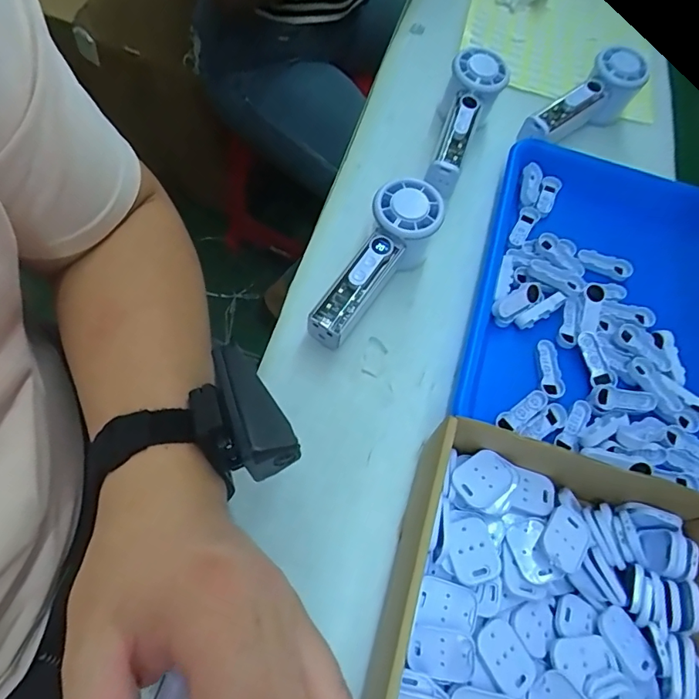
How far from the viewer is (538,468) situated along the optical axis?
0.34 meters

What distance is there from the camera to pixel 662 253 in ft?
1.61

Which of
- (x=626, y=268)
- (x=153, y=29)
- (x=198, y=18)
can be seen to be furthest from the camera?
(x=153, y=29)

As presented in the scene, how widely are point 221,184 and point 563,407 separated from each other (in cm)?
111.1

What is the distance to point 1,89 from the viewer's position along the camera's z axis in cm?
20.5

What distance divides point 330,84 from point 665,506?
813 millimetres

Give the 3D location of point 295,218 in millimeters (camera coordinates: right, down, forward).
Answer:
(-134, -322, 1214)

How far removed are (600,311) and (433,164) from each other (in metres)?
0.20

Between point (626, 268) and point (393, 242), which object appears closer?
point (393, 242)

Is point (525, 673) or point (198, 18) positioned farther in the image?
point (198, 18)

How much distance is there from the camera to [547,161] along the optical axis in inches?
19.26

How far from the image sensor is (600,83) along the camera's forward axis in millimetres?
521

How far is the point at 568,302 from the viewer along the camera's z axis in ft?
1.40

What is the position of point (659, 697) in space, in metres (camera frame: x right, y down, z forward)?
(0.185, 0.208, 0.294)

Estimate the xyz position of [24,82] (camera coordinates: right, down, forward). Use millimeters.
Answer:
(-143, -117, 216)

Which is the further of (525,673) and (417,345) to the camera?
(417,345)

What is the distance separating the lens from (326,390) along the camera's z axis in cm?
38.5

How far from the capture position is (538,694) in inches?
11.35

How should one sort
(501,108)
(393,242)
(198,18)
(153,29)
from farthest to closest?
(153,29) > (198,18) > (501,108) > (393,242)

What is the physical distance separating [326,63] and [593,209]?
1.885 ft

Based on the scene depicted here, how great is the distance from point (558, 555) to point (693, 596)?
0.274ft

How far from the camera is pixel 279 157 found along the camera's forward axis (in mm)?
914

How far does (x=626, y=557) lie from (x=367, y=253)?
278 millimetres
